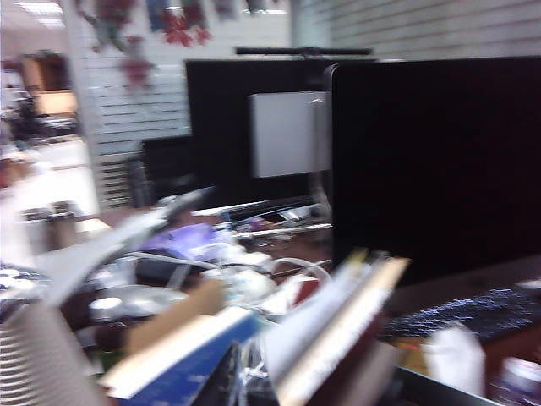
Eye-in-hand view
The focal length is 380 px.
From where this photo was taken, how far away is point (x=263, y=386), in m? Answer: 0.081
the camera and point (x=258, y=387) less than 0.1 m apart? Return a boolean. Answer: true
